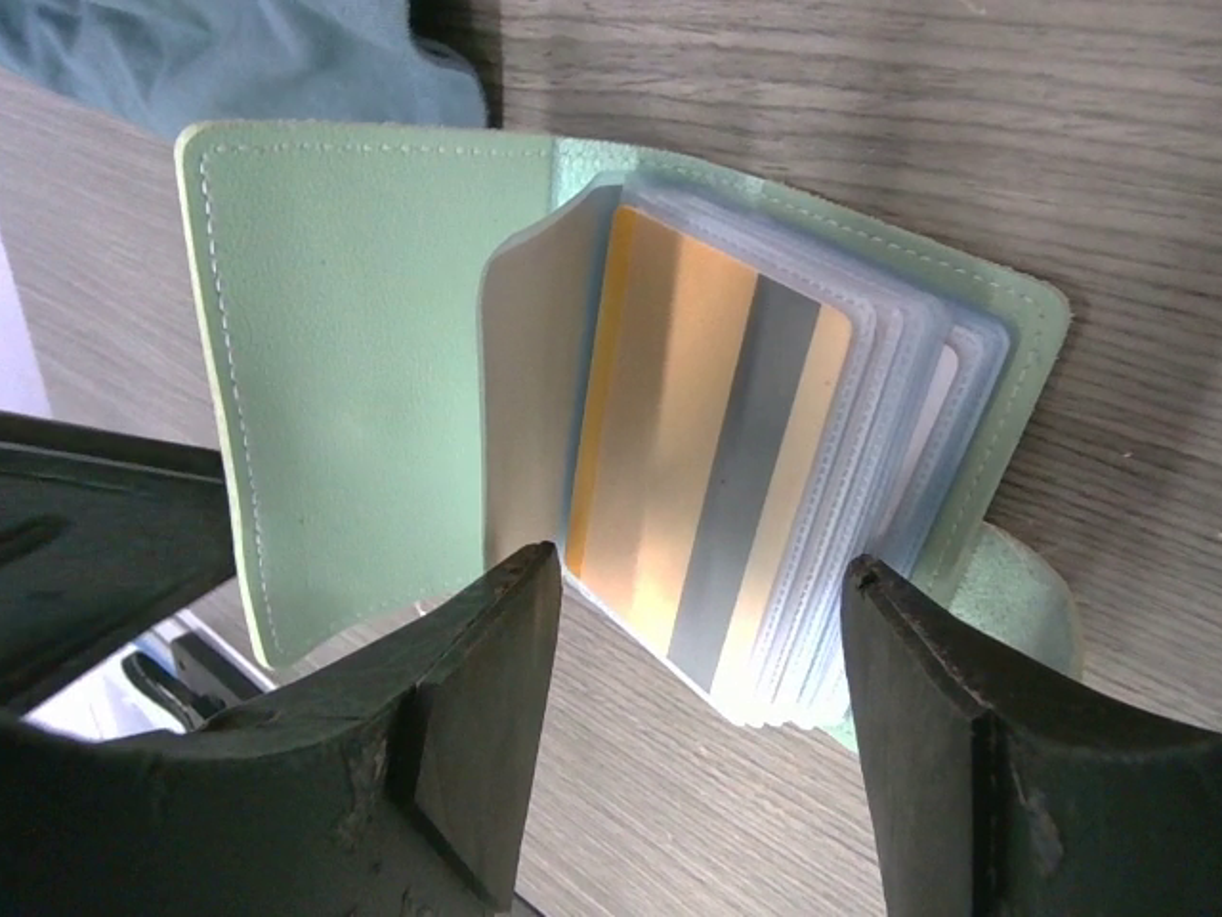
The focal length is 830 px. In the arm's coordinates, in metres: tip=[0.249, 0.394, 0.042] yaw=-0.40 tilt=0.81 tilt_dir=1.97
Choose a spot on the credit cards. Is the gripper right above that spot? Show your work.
Credit cards: pixel (707, 459)
Where the gripper would land: (704, 564)
Error right in the picture ≈ 0.000 m
Error up in the picture ≈ 0.020 m
Picture right, in the arm's axes = (cos(yaw), sin(yaw)) = (cos(-0.40), sin(-0.40)) = (0.921, -0.389)
Picture up, in the arm's axes = (-sin(yaw), cos(yaw)) = (0.389, 0.921)
Move = error right * picture right + error up * picture up = 0.000 * (0.921, -0.389) + 0.020 * (0.389, 0.921) = (0.008, 0.018) m
New position = tip + move = (0.249, 0.394) + (0.008, 0.018) = (0.257, 0.412) m
Distance to move = sqrt(0.008^2 + 0.018^2) = 0.01970 m
Lined up (within 0.02 m)? 0.01970 < 0.02, so yes
